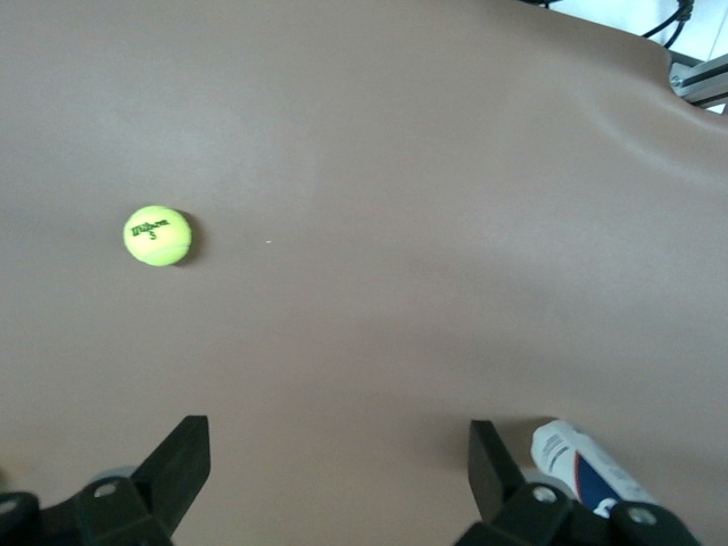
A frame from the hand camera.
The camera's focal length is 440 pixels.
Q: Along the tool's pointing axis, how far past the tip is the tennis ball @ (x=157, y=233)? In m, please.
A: 0.325 meters ahead.
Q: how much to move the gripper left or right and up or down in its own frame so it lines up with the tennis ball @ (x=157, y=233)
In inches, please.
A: In gripper coordinates, pointing the fingers straight at the tennis ball @ (x=157, y=233) calls for a shift of 8.7 inches to the left and 3.2 inches up.
